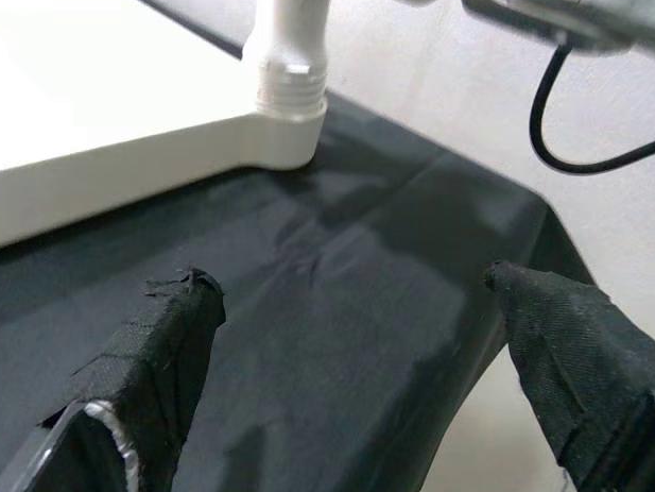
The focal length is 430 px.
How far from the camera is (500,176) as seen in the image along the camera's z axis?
1.383 ft

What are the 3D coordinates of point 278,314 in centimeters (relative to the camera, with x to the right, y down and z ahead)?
(-2.6, 3.6, 23.0)

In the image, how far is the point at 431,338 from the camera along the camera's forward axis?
0.797ft

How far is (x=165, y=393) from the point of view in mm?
72

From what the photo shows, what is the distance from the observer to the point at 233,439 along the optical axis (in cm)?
17.6

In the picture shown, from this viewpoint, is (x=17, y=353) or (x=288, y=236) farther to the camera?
(x=288, y=236)

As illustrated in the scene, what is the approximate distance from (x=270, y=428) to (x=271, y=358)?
0.04 meters

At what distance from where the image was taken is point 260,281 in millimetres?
245

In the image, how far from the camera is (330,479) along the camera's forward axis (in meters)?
0.17

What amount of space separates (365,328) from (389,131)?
275mm

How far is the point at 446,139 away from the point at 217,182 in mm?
257

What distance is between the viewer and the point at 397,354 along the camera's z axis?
9.02 inches

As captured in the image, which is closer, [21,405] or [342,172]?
[21,405]

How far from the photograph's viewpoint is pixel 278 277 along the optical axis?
250 millimetres

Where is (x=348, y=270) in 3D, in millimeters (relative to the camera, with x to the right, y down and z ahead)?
(13, 15, 268)

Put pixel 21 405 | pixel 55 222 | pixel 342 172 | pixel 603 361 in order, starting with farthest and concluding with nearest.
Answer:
1. pixel 342 172
2. pixel 55 222
3. pixel 21 405
4. pixel 603 361

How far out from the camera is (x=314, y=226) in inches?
11.60

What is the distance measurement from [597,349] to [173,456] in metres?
0.07

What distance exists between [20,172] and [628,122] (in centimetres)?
42.7

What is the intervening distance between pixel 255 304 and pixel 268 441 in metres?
0.07

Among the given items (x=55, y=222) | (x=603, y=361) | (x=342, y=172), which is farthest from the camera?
(x=342, y=172)

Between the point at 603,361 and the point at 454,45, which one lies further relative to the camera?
the point at 454,45

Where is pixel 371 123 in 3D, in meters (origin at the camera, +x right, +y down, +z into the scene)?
(0.046, -0.130, 0.455)
